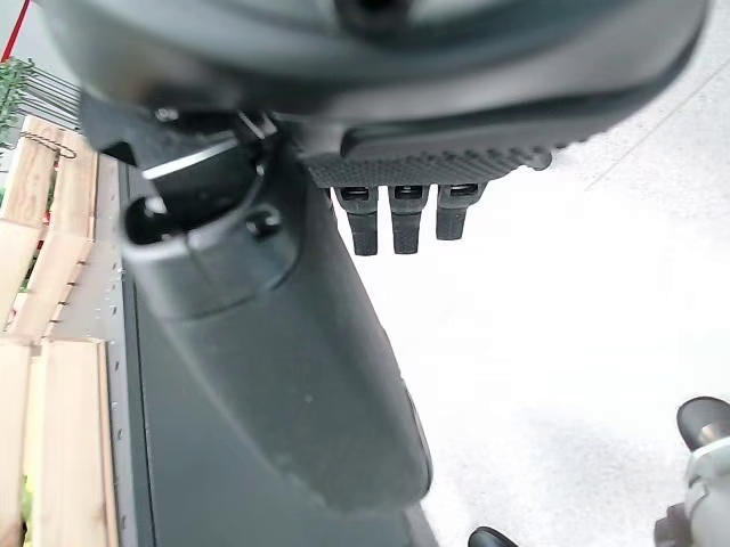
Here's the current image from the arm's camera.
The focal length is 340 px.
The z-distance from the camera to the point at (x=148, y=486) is 14.3 inches.
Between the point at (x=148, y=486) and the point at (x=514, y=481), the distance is 18.7 inches.
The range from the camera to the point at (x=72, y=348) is 18.2 inches.
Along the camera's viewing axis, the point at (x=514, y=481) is 19.8 inches out.
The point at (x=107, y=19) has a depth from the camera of 1.6 inches.
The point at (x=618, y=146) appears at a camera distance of 19.6 inches.
